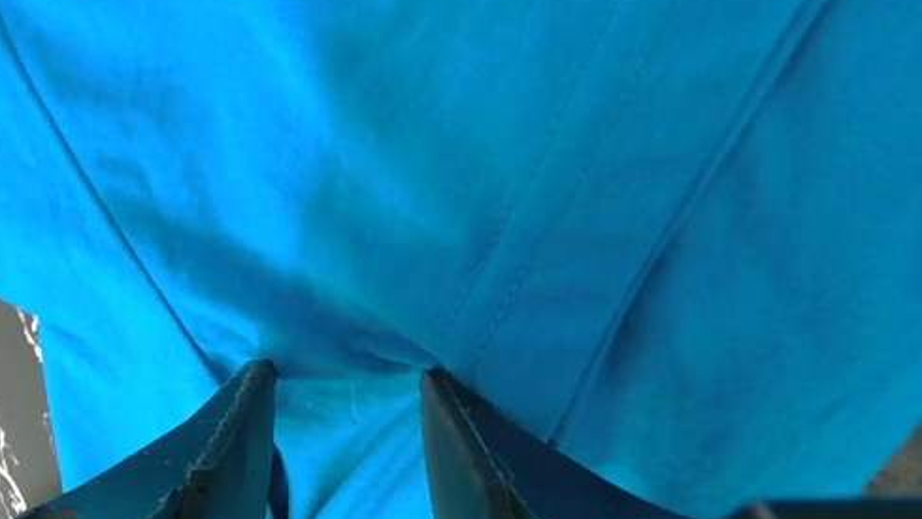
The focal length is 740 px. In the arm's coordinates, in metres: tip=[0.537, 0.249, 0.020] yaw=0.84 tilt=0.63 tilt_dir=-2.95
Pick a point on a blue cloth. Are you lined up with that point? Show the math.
Blue cloth: pixel (564, 114)
Going straight down, the gripper lands at: (347, 378)
Gap right in the image: about 0.036 m
Gap up in the image: about 0.059 m
Image right, in the arm's axes = (cos(yaw), sin(yaw)) = (cos(0.84), sin(0.84)) = (0.667, 0.745)
Image up, in the arm's axes = (-sin(yaw), cos(yaw)) = (-0.745, 0.667)
Move = gap right * image right + gap up * image up = 0.036 * (0.667, 0.745) + 0.059 * (-0.745, 0.667) = (-0.020, 0.066) m
Goal = tip + move = (0.537, 0.249) + (-0.020, 0.066) = (0.517, 0.315) m
Distance to move = sqrt((-0.020)^2 + 0.066^2) = 0.069 m
Lined up (within 0.02 m)? 0.069 >= 0.02, so no
